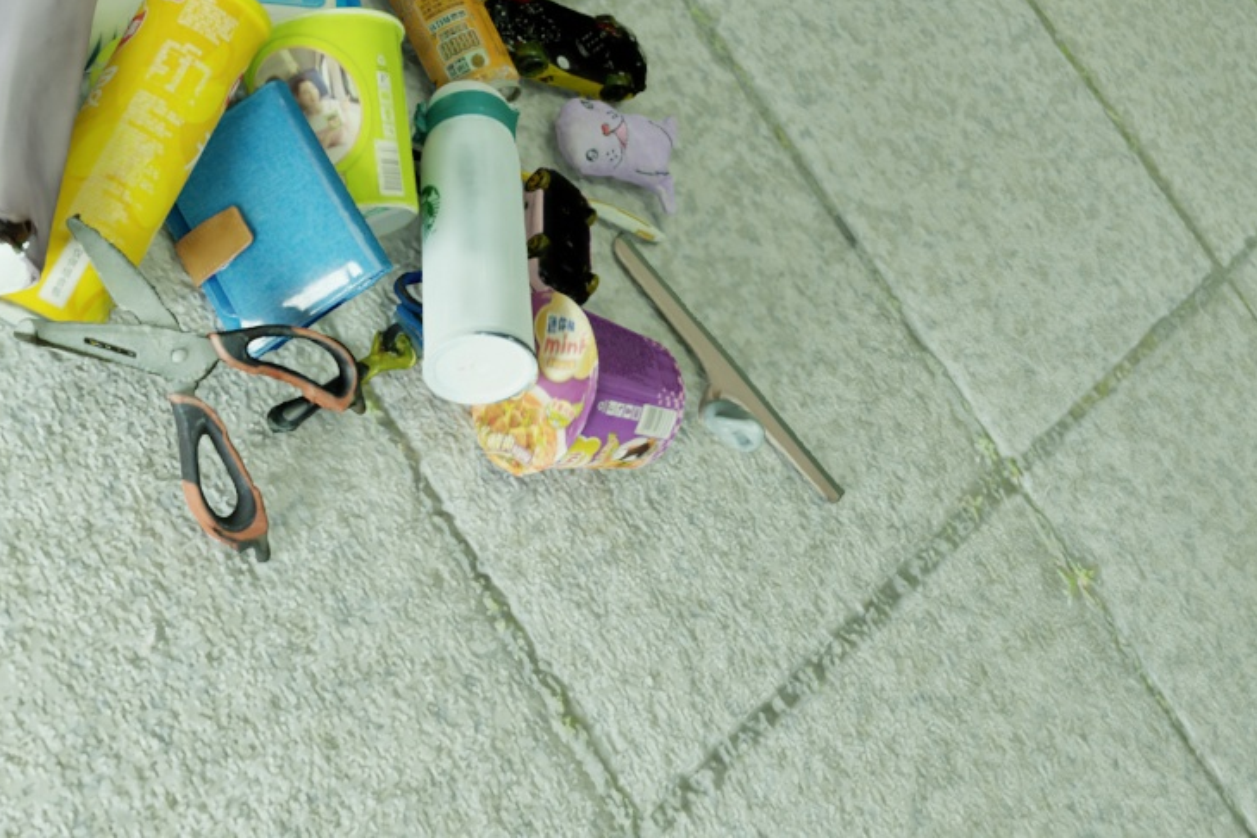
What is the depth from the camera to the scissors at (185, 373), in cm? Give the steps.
Edges: (69, 243), (360, 396)
Actual size across the line of sight: about 17.4 cm
Apparent size = sqrt((360 - 69)^2 + (396 - 243)^2) = 329 px
Focal length: about 1580 px
Distance = focal length * actual size / apparent size = 1580 * 17.4 / 329 = 83.6 cm
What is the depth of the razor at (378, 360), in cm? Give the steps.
Edges: (271, 429), (421, 306)
Actual size across the line of sight: about 11.5 cm
Apparent size = sqrt((421 - 271)^2 + (429 - 306)^2) = 194 px
Distance = focal length * actual size / apparent size = 1580 * 11.5 / 194 = 93.7 cm
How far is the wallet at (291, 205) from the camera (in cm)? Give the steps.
Edges: (221, 117), (337, 309)
Actual size across the line of sight: about 12.9 cm
Apparent size = sqrt((337 - 221)^2 + (309 - 117)^2) = 224 px
Distance = focal length * actual size / apparent size = 1580 * 12.9 / 224 = 91.0 cm
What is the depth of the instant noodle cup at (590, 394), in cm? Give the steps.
Edges: (534, 333), (685, 409)
Actual size across the line of sight: about 10.5 cm
Apparent size = sqrt((685 - 534)^2 + (409 - 333)^2) = 169 px
Distance = focal length * actual size / apparent size = 1580 * 10.5 / 169 = 98.2 cm
